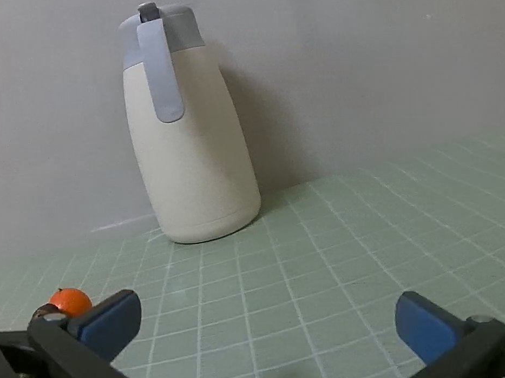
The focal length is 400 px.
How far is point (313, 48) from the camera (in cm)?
51.7
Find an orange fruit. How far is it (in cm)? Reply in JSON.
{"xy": [73, 302], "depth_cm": 30.1}
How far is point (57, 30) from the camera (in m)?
0.472
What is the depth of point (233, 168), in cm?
43.0
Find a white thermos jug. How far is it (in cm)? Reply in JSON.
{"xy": [169, 85], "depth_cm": 34.6}
